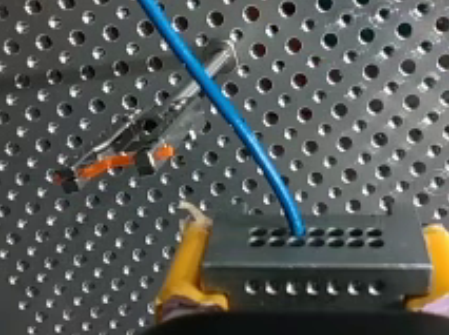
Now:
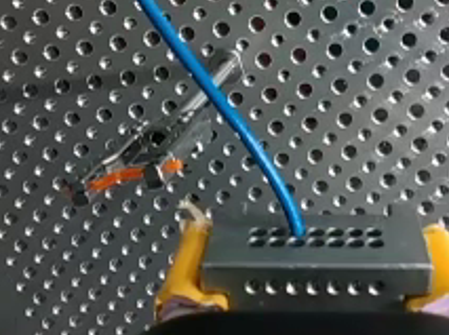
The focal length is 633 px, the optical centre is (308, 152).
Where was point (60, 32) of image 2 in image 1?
[52, 22]
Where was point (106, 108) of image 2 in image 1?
[99, 99]
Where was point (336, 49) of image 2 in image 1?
[331, 39]
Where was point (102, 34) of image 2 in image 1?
[95, 24]
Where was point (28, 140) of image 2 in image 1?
[20, 131]
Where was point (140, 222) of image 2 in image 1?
[133, 214]
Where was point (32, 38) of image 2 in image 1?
[24, 28]
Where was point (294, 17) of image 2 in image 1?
[288, 7]
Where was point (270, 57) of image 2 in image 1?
[265, 47]
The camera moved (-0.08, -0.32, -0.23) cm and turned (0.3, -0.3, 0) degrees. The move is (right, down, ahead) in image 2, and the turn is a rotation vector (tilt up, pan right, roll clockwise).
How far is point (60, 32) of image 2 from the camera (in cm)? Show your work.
In image 1: (52, 22)
Lens distortion: small
Without the rotation = (52, 22) rotated by (-0.3, 0.3, 0) degrees = (56, 26)
Shift in y = 26 − 32 = -6 px, too small to triangulate
Depth ≈ 35.2 cm
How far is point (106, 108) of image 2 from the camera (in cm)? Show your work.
In image 1: (99, 99)
Lens distortion: small
Without the rotation = (99, 99) rotated by (-0.3, 0.3, 0) degrees = (103, 102)
Shift in y = 102 − 108 = -6 px, too small to triangulate
Depth ≈ 36.4 cm
